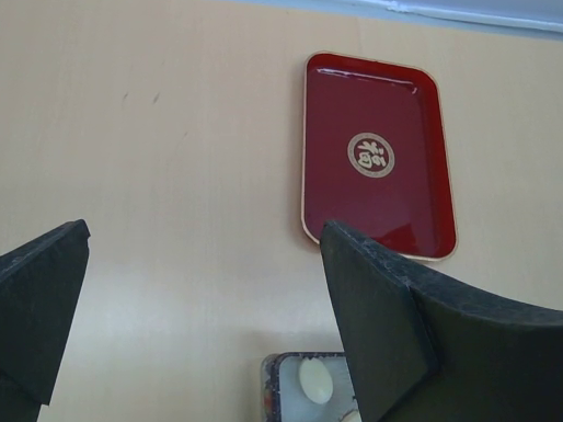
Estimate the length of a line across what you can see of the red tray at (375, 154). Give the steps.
Physical span ~ 16.6 cm
Edges: (303, 153), (445, 157)
Apparent span = sqrt((445 - 303)**2 + (157 - 153)**2) = 142 px
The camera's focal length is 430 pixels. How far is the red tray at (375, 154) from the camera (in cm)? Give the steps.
Depth = focal length * physical span / apparent span = 430 * 16.6 / 142 = 50.3 cm
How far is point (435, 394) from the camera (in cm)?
7.4
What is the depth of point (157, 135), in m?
0.451
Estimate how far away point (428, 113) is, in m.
0.512
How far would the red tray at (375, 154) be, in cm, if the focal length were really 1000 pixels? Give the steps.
Depth = focal length * physical span / apparent span = 1000 * 16.6 / 142 = 116.9 cm
